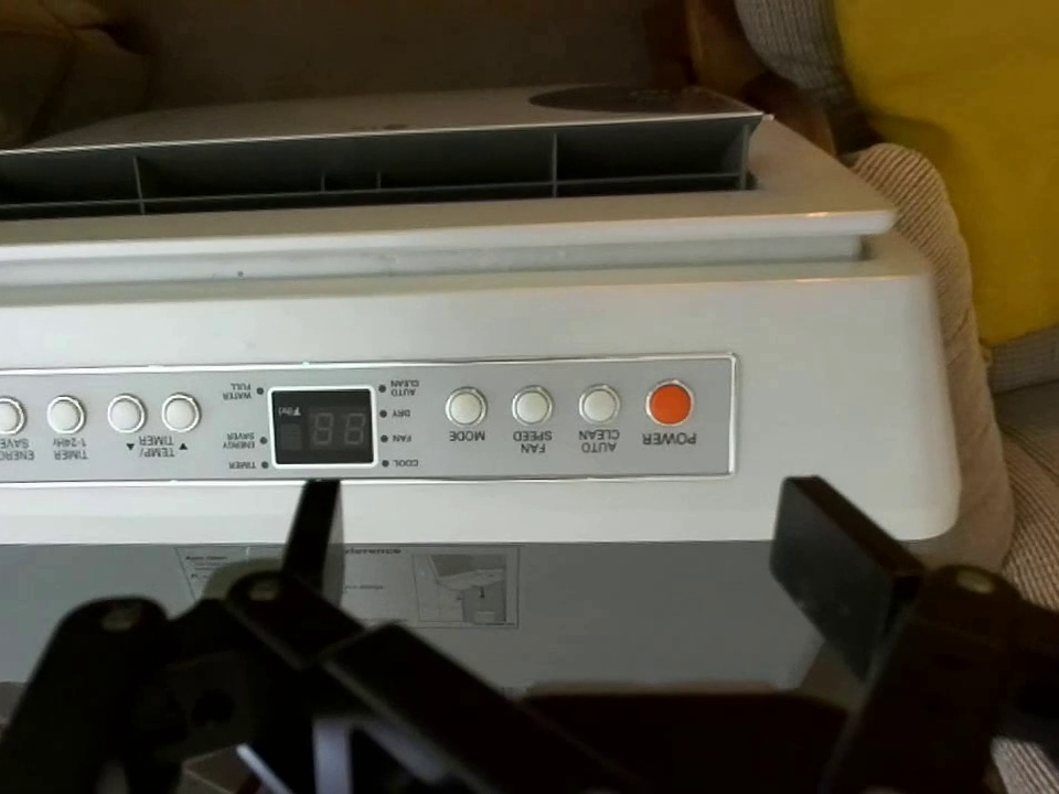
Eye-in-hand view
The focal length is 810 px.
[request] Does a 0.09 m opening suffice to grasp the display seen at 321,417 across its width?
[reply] yes
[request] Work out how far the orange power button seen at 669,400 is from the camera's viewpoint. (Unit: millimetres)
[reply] 311 mm
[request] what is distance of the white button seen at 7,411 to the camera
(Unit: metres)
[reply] 0.334 m
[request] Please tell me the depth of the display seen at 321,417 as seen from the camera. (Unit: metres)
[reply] 0.323 m
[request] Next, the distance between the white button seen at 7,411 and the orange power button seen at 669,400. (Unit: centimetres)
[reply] 26.7 cm
